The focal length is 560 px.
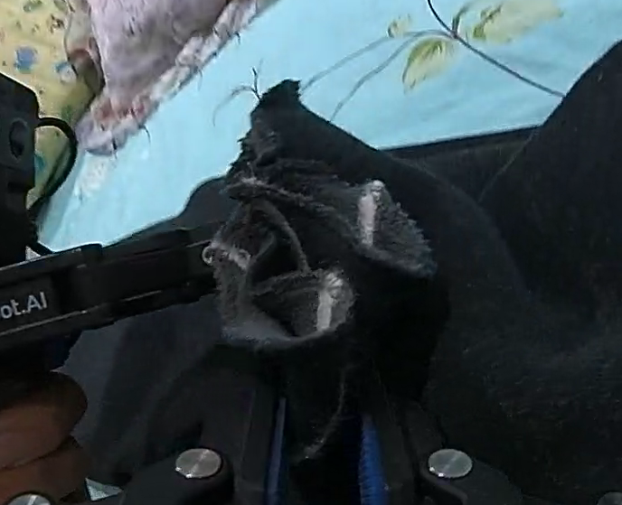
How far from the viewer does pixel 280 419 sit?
0.096 metres

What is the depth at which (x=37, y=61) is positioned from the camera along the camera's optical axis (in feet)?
1.972

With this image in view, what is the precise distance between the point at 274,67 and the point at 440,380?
0.961 feet

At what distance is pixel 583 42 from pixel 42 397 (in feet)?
0.688

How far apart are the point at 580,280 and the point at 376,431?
6.3 centimetres

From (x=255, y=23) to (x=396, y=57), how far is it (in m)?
0.211

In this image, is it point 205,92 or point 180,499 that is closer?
point 180,499

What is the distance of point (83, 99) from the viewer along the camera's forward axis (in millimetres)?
635

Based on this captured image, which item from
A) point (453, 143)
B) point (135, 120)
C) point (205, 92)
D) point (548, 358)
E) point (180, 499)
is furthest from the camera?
point (135, 120)

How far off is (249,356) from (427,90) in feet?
0.526

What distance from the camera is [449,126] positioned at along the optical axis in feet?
0.680

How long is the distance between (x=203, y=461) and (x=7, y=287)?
61mm

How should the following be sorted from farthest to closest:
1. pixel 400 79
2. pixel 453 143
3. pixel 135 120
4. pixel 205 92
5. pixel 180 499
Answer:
pixel 135 120, pixel 205 92, pixel 400 79, pixel 453 143, pixel 180 499

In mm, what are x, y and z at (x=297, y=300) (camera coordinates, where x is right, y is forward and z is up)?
(-3, 106, -9)

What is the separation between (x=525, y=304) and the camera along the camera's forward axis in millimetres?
121

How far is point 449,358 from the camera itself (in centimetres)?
11.6

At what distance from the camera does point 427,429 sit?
9.0cm

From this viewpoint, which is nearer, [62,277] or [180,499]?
[180,499]

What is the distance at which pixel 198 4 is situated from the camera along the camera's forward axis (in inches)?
18.51

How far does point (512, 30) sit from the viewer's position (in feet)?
0.658

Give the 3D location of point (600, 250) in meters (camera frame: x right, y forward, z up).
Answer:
(0.067, 0.116, 0.000)

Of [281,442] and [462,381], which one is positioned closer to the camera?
[281,442]

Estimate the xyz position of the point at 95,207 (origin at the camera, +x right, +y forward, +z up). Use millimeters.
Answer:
(-212, 517, 42)
